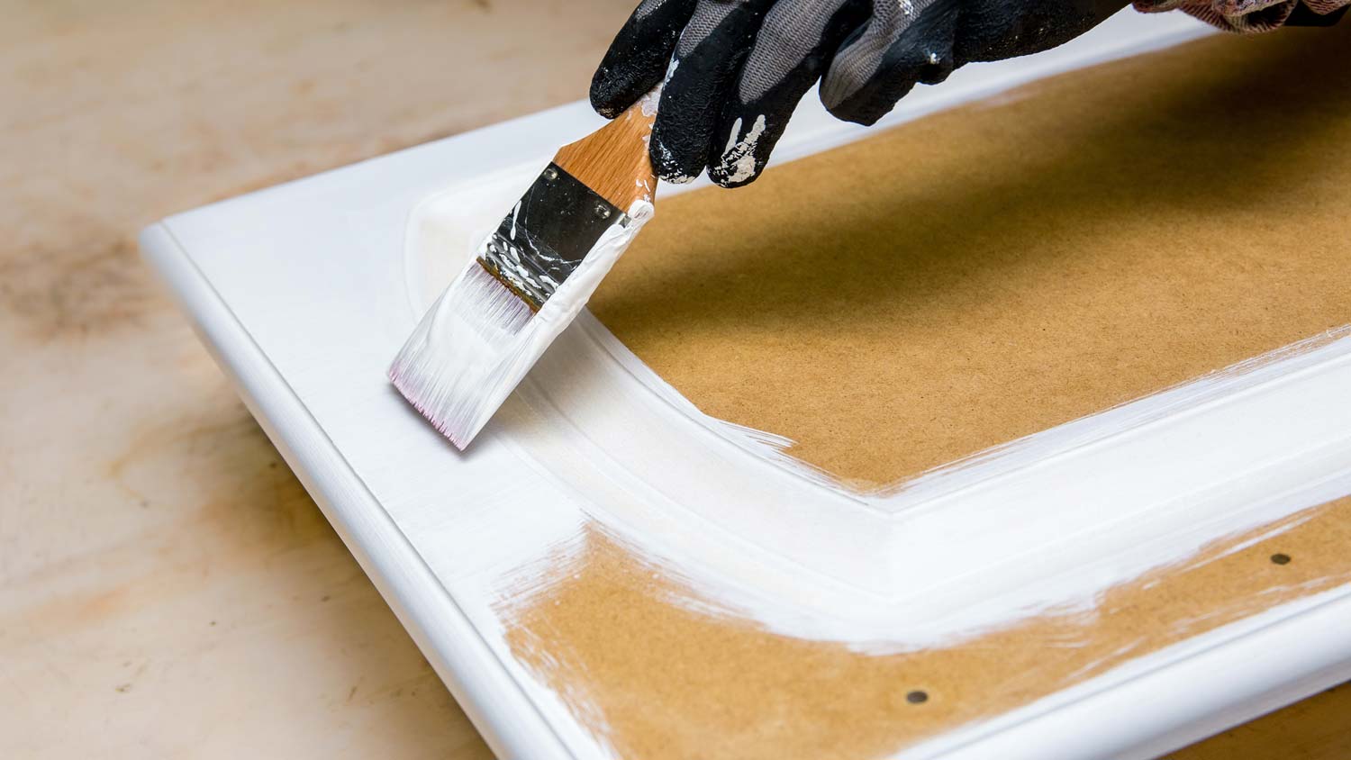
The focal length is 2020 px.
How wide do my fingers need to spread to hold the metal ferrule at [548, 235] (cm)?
~3cm
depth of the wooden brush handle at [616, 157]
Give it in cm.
~73cm
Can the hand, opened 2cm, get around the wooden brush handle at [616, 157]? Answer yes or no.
no
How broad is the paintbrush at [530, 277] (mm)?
~42mm
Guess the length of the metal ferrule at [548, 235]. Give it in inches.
~2in
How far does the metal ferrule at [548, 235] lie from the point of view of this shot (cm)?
~73cm
